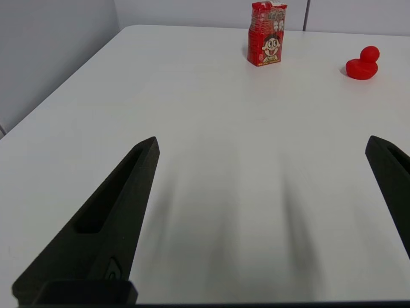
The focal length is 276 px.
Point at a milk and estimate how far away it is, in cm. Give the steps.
Pixel: (267, 33)
Edge pixels: (248, 31), (283, 35)
Size in pixels = √((283 − 248)² + (35 − 31)²) = 35 px
Physical size ≈ 5.5 cm
Distance from the camera = focal length × physical size ÷ size in pixels = 276 × 5.5 ÷ 35 = 43.4 cm
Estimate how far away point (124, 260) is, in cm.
8.2
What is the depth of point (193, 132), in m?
0.302
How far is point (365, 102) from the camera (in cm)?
36.8
